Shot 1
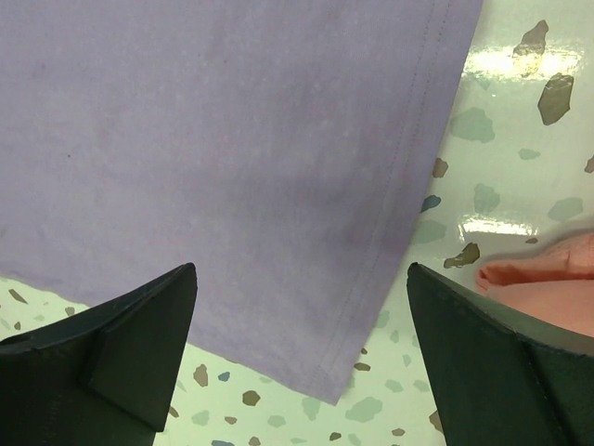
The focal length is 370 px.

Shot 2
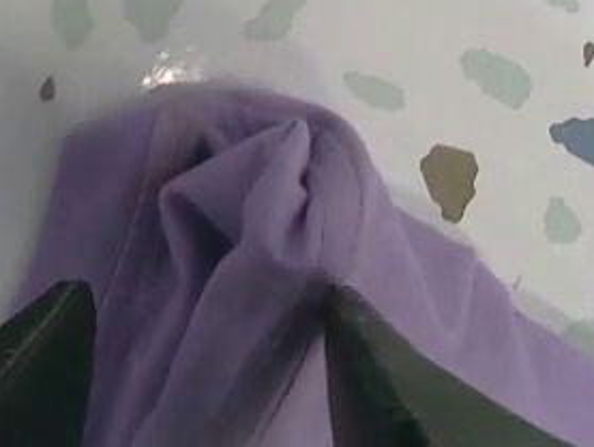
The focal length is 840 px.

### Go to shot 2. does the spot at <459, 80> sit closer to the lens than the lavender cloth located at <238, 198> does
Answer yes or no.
No

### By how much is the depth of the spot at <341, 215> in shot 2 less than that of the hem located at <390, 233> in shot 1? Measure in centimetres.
3.2

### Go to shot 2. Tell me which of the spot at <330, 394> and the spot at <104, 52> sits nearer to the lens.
spot at <330, 394>

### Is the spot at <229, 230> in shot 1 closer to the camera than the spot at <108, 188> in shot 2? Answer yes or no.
No

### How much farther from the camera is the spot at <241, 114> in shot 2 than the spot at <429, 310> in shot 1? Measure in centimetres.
5.4

